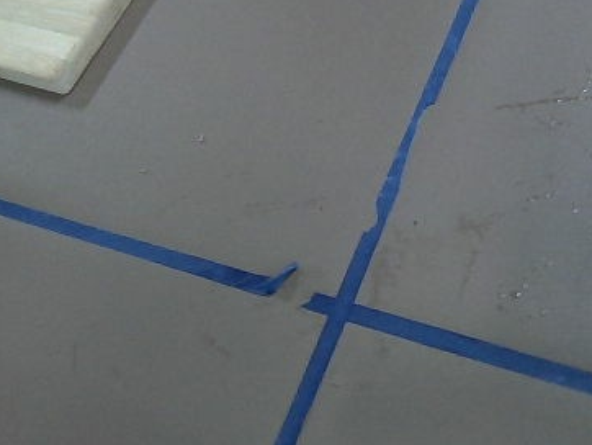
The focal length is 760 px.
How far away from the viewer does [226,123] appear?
469mm

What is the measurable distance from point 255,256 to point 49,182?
0.154 metres

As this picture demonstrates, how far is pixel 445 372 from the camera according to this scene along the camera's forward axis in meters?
0.357

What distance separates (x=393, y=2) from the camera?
0.476 m

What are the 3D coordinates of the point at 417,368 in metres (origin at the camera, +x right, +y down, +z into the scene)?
(0.059, 0.071, 0.362)

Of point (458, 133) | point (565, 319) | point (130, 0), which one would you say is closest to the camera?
point (565, 319)

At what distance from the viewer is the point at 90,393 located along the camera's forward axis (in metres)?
0.410

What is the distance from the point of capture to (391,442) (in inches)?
13.77

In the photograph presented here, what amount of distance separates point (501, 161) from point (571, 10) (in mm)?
110

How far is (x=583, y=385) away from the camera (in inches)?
13.19

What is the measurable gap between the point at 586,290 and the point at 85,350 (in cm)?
26.5

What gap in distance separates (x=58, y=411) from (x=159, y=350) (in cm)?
6.1

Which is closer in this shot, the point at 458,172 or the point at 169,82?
the point at 458,172

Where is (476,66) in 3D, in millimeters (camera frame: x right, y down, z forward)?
(105, -91, 434)

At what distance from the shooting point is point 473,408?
0.345m

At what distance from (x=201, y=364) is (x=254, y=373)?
0.099ft

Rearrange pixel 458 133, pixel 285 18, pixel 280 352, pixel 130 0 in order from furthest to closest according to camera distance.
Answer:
pixel 130 0, pixel 285 18, pixel 458 133, pixel 280 352

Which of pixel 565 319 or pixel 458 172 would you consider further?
pixel 458 172

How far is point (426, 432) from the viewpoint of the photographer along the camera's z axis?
347mm

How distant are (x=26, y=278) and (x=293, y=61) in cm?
20.6

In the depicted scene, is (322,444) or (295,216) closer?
(322,444)

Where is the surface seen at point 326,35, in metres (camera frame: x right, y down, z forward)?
(0.019, -0.118, 0.479)

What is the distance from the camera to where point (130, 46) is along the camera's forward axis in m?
0.525
